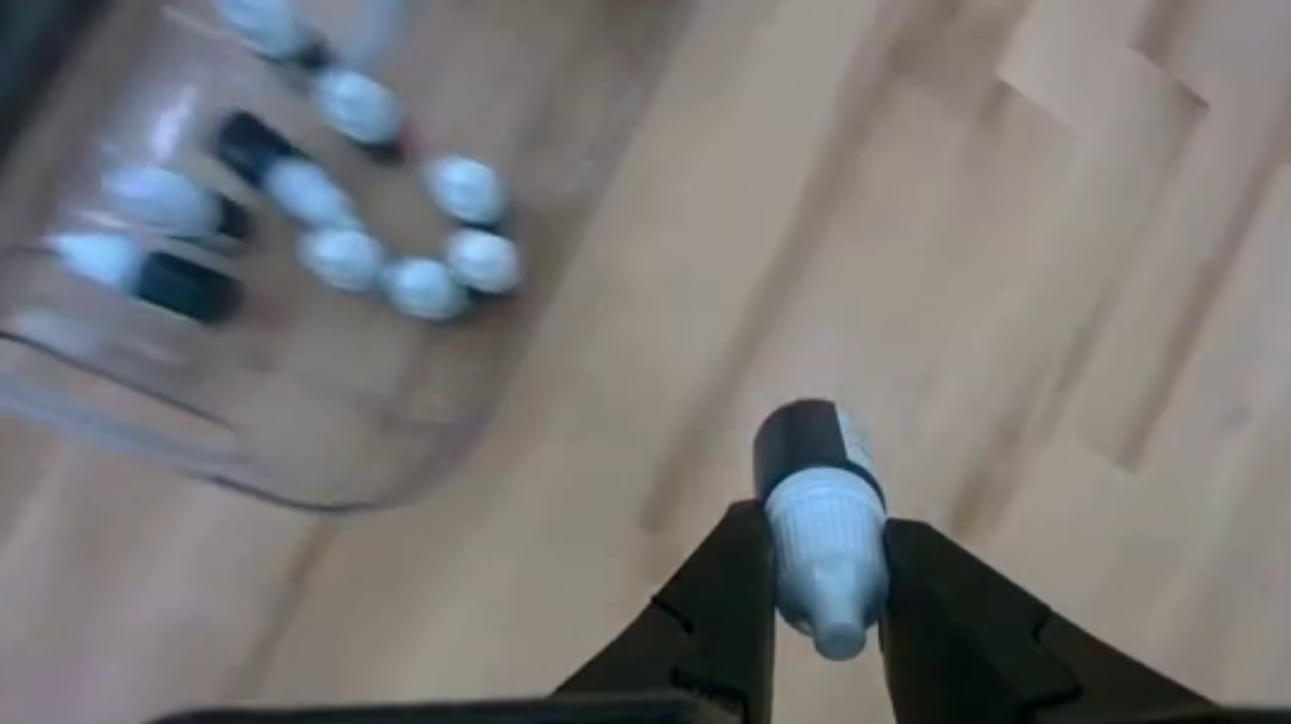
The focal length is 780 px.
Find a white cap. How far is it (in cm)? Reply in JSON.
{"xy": [481, 254], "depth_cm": 23.2}
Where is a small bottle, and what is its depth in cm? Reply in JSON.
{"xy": [165, 203], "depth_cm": 21.8}
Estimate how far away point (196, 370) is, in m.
0.256
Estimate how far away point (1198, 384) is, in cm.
33.0
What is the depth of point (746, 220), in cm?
29.1
